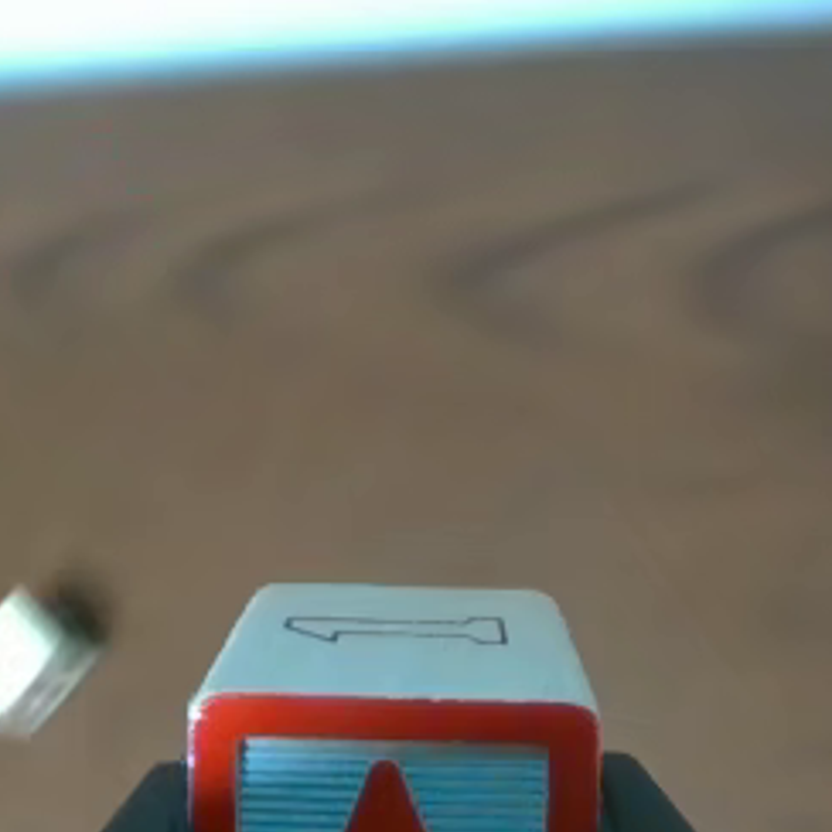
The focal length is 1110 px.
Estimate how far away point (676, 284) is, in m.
0.39
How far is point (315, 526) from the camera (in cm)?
40.2
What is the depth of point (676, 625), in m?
0.35
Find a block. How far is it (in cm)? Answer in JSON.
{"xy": [397, 748], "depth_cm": 7.5}
